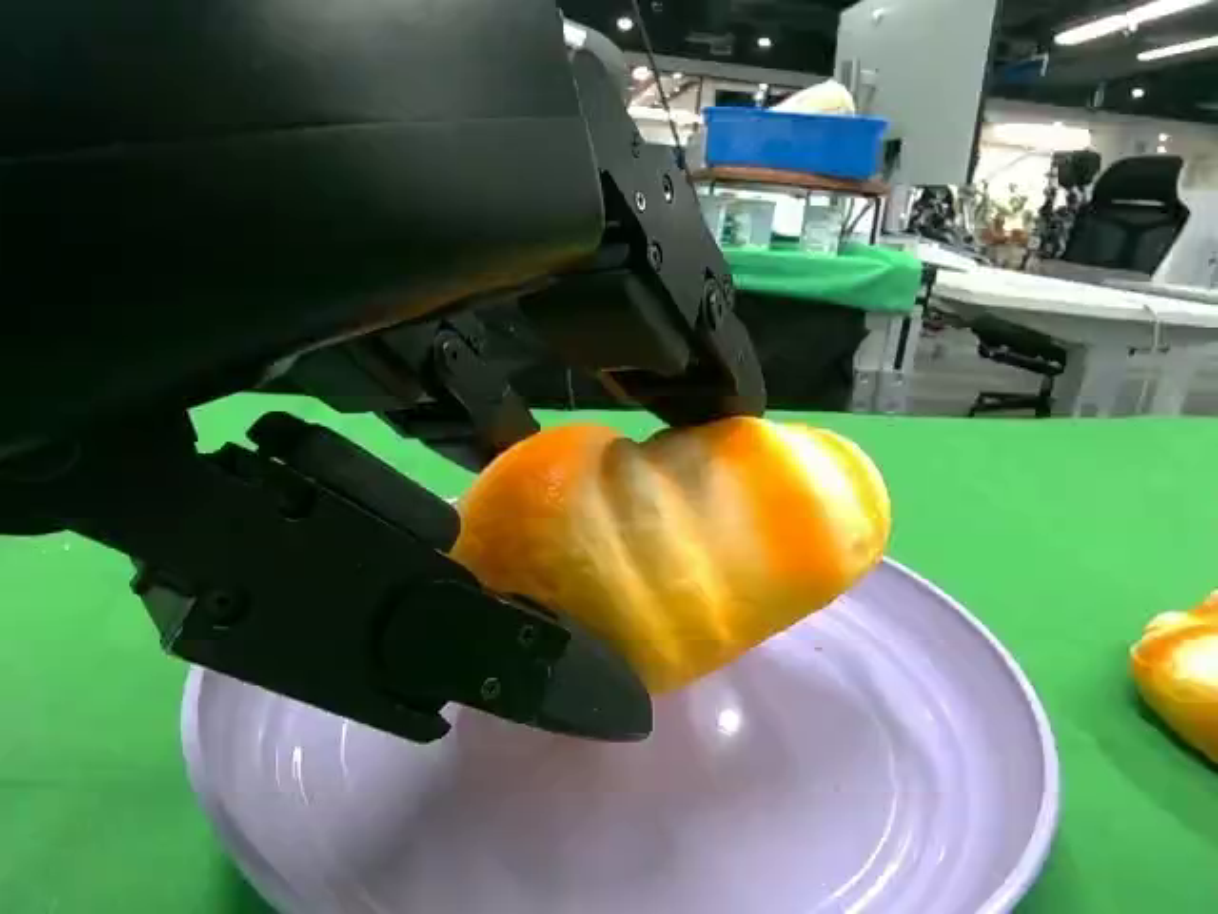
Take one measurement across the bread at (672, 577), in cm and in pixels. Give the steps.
Physical span ≈ 4.8 cm
Edge pixels: (665, 431), (679, 688)
Apparent span = √((679 - 665)² + (688 - 431)²) = 257 px
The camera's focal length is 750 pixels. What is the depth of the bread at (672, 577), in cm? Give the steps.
Distance from the camera = focal length × physical span / apparent span = 750 × 4.8 / 257 = 14.0 cm
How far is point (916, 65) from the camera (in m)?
1.270
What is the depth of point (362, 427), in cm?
42.4
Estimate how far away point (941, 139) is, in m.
1.219
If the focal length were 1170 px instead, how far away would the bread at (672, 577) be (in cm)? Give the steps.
Distance from the camera = focal length × physical span / apparent span = 1170 × 4.8 / 257 = 21.9 cm
